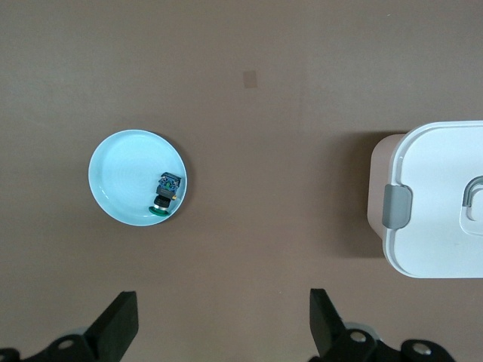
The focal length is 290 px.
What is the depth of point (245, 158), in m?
0.558
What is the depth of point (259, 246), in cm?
59.4
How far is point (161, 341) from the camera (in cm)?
64.0
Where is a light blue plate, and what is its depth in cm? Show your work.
Pixel: (128, 164)
Endpoints: (88, 177), (186, 177)
Size in pixels = 186 - 88 = 98 px
Physical size ≈ 18.4 cm
Depth = focal length × physical size / size in pixels = 290 × 18.4 / 98 = 54.4 cm
